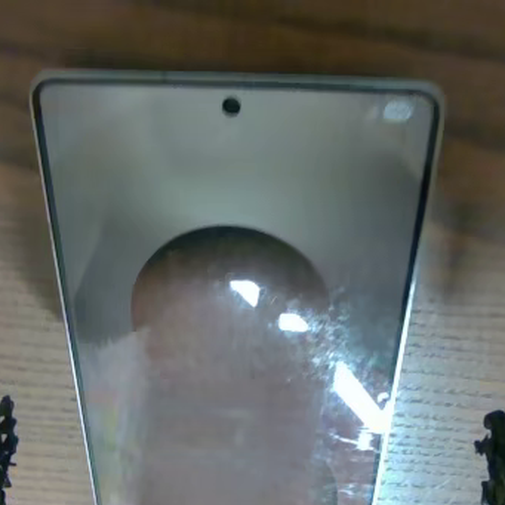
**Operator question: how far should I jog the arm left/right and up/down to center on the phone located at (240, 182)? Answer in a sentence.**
Relative to where the gripper currently aims, the phone located at (240, 182) lies 0.3 cm left and 4.5 cm up.

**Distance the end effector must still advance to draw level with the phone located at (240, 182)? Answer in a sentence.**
Along where the gripper points, the separation between its tips and the phone located at (240, 182) is 2.4 cm.

